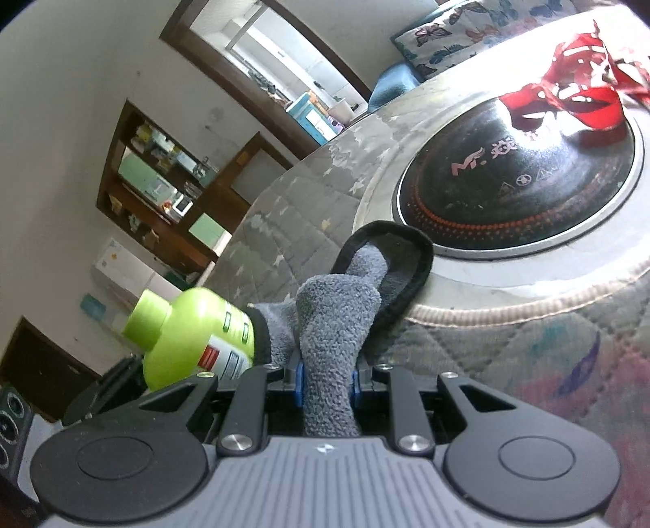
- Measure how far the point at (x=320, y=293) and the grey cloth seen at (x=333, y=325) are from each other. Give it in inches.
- 0.9 inches
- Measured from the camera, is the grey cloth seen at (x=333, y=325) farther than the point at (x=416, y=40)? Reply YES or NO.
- NO
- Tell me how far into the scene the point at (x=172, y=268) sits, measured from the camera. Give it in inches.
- 164.0 inches
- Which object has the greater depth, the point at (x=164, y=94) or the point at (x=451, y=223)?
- the point at (x=164, y=94)
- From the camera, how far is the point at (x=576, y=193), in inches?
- 4.9 inches
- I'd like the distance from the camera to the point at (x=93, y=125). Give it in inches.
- 89.0 inches
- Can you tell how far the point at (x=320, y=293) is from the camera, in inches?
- 5.5 inches
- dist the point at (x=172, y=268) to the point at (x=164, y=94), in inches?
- 108.4 inches
